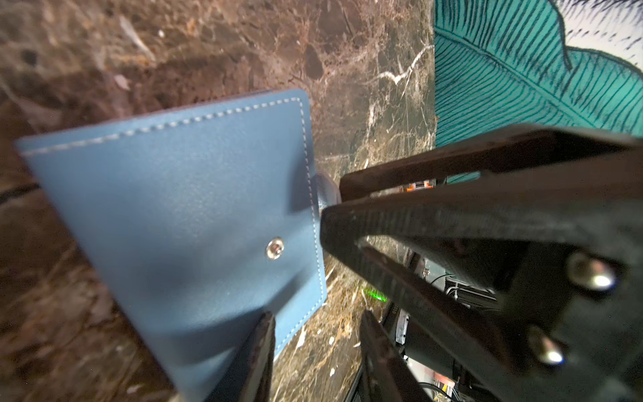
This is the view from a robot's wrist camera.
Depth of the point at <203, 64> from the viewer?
0.082 meters
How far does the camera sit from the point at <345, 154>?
0.162 meters
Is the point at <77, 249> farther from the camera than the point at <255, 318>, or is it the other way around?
the point at <255, 318>
